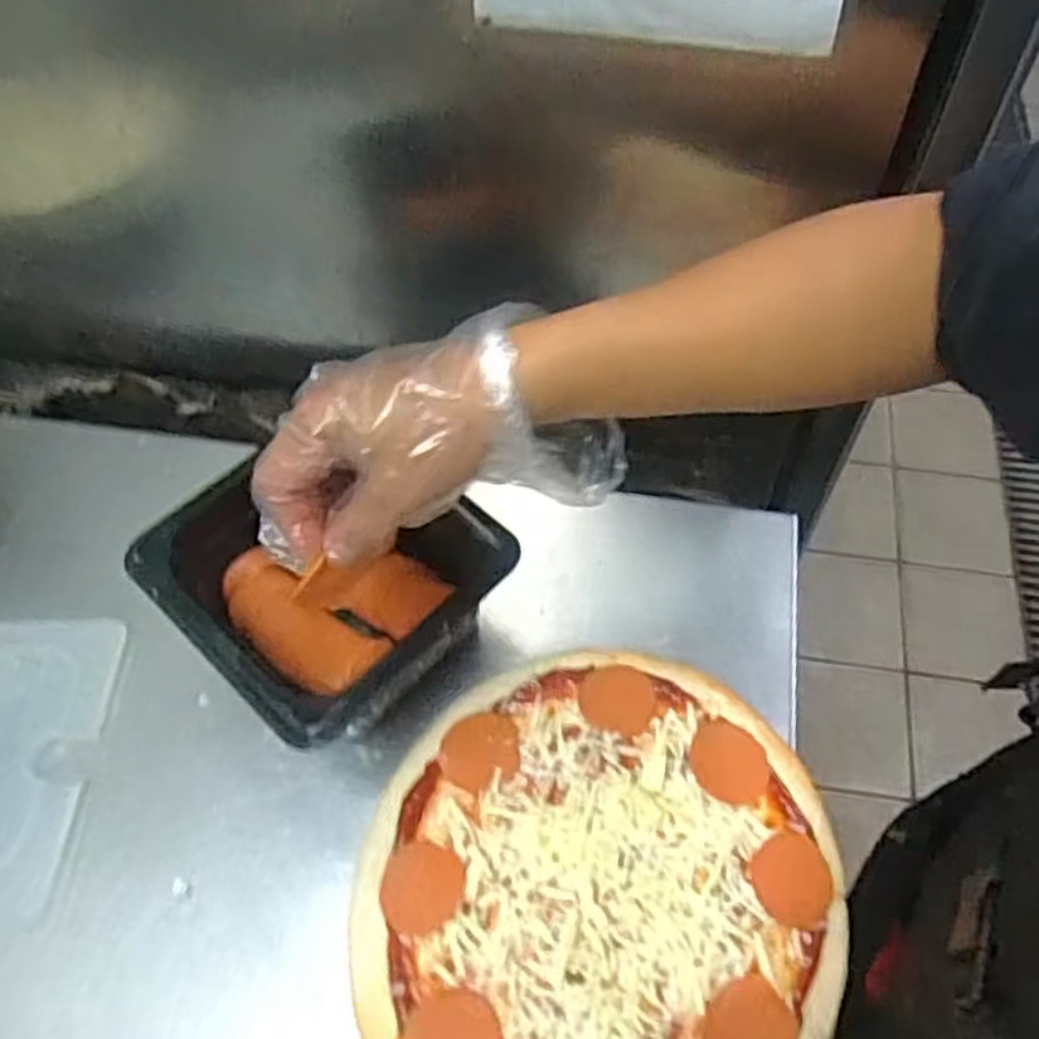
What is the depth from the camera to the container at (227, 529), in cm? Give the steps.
Opposite edges: (256, 715), (475, 504)
True span across the line of sight ≈ 18.2 cm
Span in the image = sqrt((475 - 256)^2 + (715 - 504)^2) = 304 px
Focal length ≈ 860 px
Distance = focal length * true span / span in the image = 860 * 18.2 / 304 = 51.5 cm
